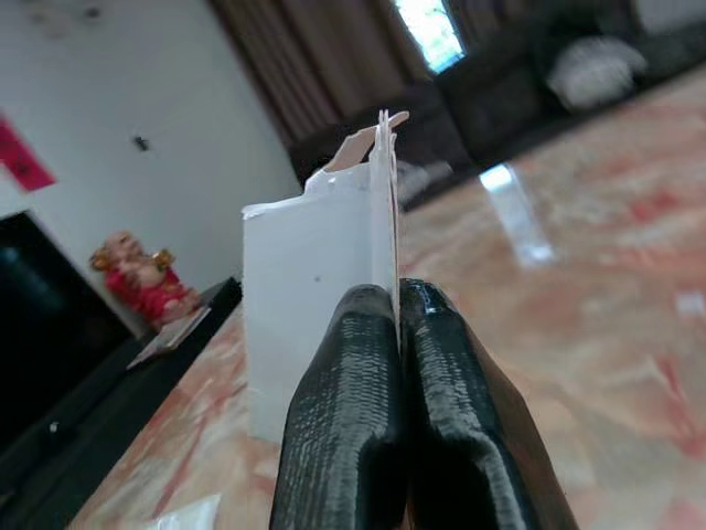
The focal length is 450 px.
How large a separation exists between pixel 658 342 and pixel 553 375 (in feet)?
0.208

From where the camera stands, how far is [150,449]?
1.693 feet

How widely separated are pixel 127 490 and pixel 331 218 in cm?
46.7

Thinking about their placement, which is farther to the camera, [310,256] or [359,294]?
[310,256]

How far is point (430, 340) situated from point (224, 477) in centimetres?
37.4

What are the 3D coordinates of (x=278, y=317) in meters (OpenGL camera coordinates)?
(-0.026, -0.018, -0.154)

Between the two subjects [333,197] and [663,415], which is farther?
[663,415]

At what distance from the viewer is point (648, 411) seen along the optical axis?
0.228m

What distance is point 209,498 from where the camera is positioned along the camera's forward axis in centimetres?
36.3

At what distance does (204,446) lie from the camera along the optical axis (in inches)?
17.70

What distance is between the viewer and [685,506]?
0.598 ft

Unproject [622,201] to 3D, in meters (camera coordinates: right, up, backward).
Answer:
(0.265, 0.062, -0.430)

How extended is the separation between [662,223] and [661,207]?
3.1cm

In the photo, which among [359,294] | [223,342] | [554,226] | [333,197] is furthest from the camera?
[223,342]

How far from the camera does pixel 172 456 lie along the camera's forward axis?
0.471m

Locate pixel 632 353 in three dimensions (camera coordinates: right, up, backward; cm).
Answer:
(17.0, -5.4, -26.6)

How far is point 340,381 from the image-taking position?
0.201 ft

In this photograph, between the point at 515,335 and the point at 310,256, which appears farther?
the point at 515,335

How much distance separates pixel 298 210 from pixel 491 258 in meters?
0.359

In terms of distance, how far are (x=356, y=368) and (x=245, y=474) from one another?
353 millimetres

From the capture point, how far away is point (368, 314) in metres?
0.074

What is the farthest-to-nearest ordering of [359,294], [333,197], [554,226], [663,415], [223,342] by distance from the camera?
1. [223,342]
2. [554,226]
3. [663,415]
4. [333,197]
5. [359,294]

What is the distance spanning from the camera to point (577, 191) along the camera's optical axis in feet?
1.655
